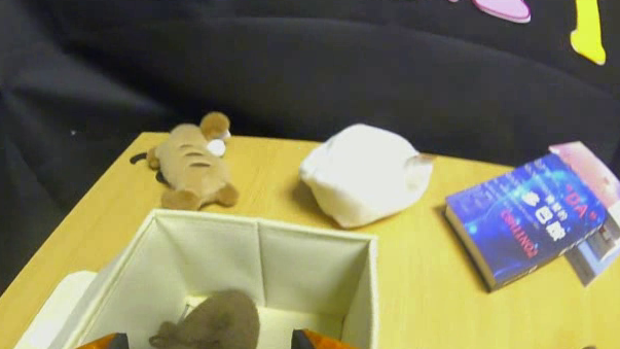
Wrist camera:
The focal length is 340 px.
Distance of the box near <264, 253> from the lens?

10.9 in

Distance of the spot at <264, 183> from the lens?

21.8 in

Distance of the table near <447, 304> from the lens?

14.6 in

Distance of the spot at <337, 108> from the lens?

27.0 in

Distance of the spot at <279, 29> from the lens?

22.8 in

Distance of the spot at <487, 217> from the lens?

17.1 in

